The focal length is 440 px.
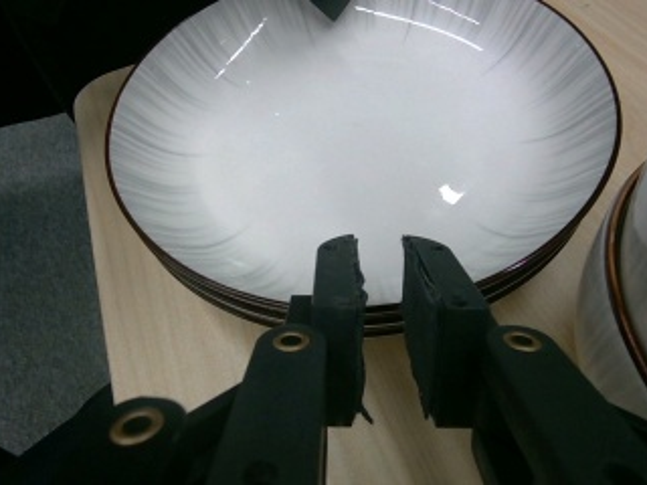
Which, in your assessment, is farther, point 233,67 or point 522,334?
point 233,67

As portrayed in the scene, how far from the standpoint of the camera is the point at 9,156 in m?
1.19

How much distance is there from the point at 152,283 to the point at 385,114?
0.12 metres

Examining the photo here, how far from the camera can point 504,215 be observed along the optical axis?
0.16 m

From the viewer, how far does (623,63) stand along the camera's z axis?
22.6 cm

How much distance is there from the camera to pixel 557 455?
47mm

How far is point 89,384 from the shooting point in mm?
817

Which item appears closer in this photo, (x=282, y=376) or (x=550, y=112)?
(x=282, y=376)

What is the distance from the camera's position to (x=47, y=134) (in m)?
1.23

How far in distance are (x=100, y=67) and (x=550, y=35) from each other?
0.809 ft

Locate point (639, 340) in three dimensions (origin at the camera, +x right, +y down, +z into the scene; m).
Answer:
(0.062, 0.019, 0.082)

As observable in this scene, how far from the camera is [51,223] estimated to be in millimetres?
1045

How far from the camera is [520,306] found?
157 mm

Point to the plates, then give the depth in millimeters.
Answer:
[358,130], 195 millimeters

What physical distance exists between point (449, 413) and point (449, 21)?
0.623ft

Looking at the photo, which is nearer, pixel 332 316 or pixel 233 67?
pixel 332 316

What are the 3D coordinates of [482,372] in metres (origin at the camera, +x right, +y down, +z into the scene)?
(0.026, 0.022, 0.072)

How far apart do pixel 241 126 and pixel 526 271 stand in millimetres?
140
